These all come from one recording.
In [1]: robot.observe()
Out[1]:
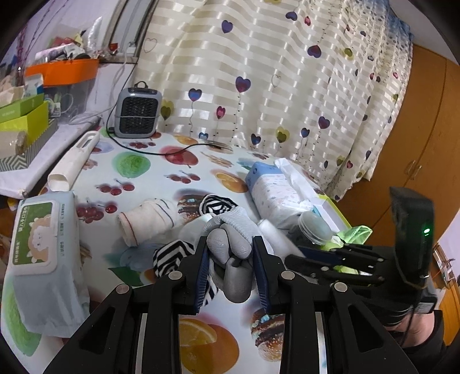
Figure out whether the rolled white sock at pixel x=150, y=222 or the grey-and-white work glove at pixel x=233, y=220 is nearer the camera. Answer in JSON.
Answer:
{"answer": "grey-and-white work glove"}
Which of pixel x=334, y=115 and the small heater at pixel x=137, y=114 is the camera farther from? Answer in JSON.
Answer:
{"answer": "pixel x=334, y=115"}
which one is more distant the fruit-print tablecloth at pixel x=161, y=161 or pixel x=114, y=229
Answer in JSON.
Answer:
{"answer": "fruit-print tablecloth at pixel x=161, y=161"}
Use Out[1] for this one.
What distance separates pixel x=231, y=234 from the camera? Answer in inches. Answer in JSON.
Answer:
{"answer_in": 4.6}
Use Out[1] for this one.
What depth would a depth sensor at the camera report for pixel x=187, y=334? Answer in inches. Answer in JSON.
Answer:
{"answer_in": 5.4}
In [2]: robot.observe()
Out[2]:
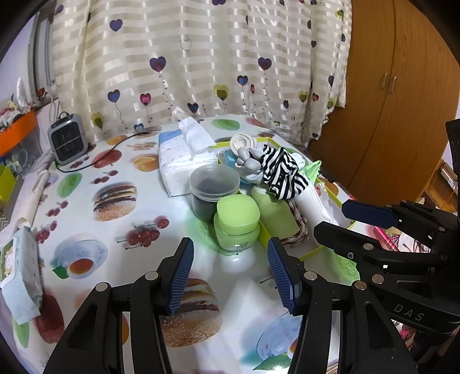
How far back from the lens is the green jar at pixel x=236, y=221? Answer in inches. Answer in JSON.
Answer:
{"answer_in": 7.4}
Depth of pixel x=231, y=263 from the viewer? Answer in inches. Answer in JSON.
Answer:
{"answer_in": 8.4}
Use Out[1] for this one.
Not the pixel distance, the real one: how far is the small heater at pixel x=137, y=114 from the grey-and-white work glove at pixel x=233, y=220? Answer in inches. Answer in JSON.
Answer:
{"answer_in": 15.5}
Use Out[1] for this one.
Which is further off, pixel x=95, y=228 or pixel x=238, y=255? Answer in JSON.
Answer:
{"answer": "pixel x=95, y=228"}
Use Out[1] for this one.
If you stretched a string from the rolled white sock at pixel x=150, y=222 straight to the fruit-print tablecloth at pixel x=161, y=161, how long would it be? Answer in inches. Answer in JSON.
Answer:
{"answer_in": 8.4}
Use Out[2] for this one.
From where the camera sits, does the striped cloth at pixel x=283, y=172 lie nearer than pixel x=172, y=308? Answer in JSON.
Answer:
{"answer": false}
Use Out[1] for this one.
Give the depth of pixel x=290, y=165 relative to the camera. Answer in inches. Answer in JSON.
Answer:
{"answer_in": 14.8}
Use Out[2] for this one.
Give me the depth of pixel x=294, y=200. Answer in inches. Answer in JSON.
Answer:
{"answer_in": 9.4}
